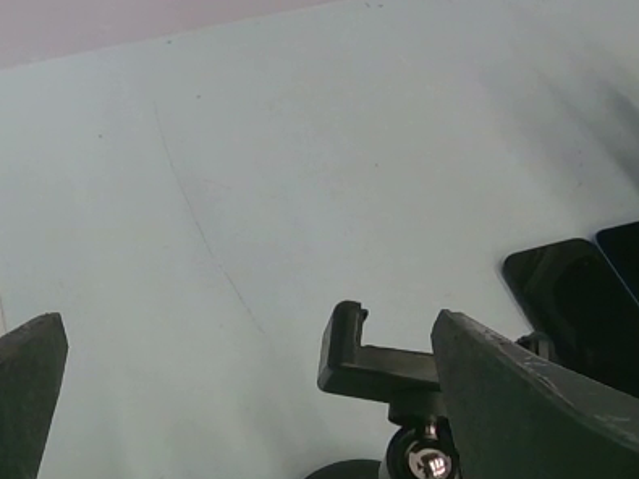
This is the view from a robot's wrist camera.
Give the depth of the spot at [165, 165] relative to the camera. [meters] Looks like 0.512 m.
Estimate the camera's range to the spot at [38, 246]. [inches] The spot at [38, 246] sits about 17.9 in away.
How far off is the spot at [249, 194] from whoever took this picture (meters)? 0.499 m, roughly.
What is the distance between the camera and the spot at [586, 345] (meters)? Close to 0.425 m.
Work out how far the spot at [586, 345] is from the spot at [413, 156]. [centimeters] Roughly 19.9 cm.
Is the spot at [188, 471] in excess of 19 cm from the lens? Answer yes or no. yes
